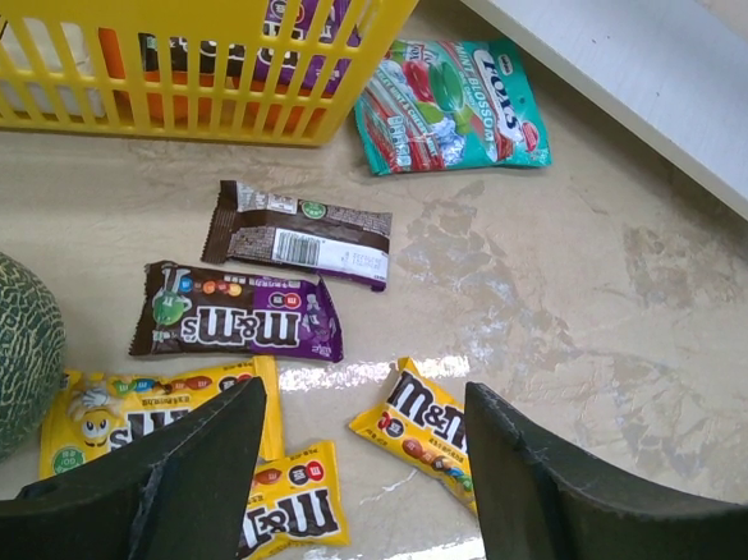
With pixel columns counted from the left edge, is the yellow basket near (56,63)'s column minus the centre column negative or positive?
Negative
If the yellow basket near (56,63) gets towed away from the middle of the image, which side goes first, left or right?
Left
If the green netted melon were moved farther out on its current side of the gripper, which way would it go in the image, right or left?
Left
